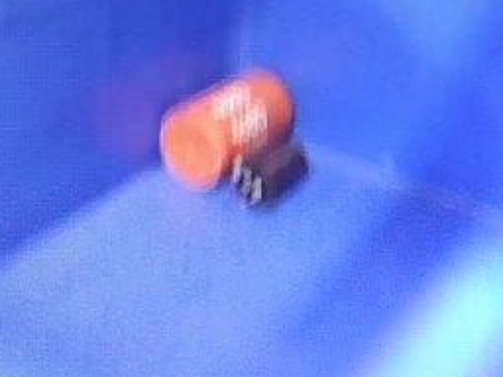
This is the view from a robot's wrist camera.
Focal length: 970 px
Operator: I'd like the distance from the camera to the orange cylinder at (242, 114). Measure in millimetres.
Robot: 569 millimetres
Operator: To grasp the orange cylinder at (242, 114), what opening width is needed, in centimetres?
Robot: 4.2 centimetres
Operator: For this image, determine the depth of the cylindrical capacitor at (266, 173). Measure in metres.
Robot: 0.544 metres
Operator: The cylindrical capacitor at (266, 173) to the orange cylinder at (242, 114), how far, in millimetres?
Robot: 46 millimetres
